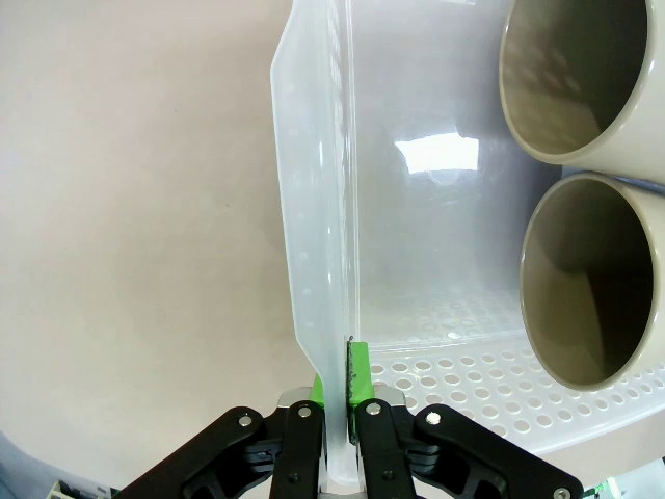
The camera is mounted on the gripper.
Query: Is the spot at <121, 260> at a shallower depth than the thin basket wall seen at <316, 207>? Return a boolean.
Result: false
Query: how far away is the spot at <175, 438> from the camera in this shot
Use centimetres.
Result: 25.7 centimetres
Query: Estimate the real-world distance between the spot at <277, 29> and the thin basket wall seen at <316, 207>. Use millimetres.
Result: 106 millimetres
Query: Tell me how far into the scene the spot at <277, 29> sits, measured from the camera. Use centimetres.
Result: 14.5 centimetres
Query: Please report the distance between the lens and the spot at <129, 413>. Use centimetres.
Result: 25.0 centimetres
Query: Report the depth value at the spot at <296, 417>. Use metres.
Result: 0.096 metres
